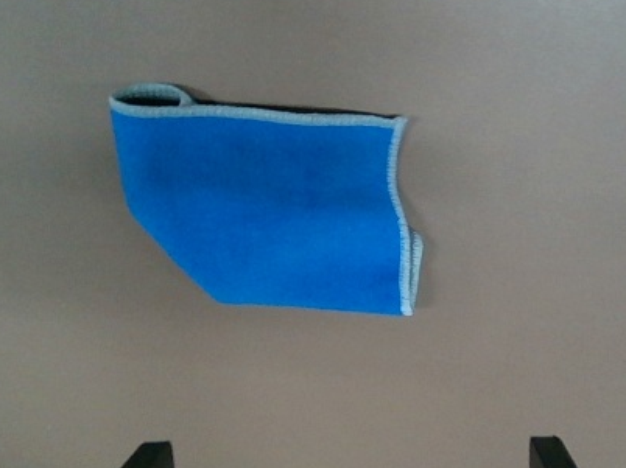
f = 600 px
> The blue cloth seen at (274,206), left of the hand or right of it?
left
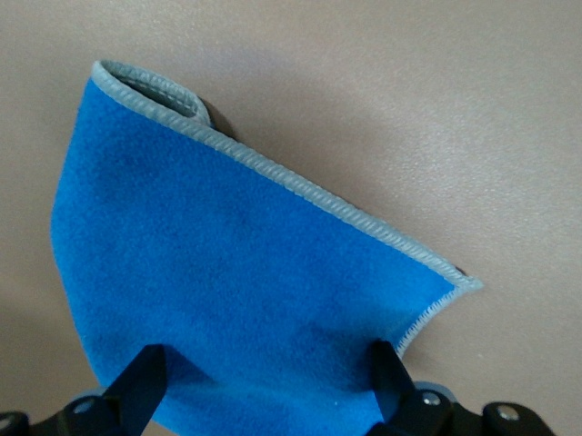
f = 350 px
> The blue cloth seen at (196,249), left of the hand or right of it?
left
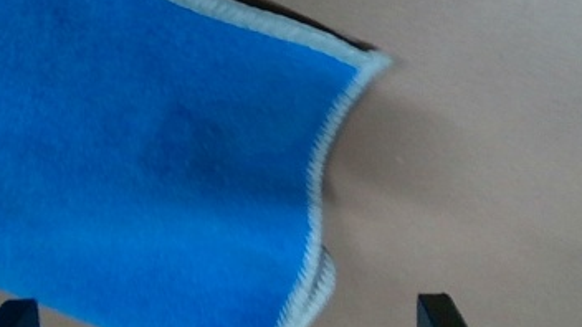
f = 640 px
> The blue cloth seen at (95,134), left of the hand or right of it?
left
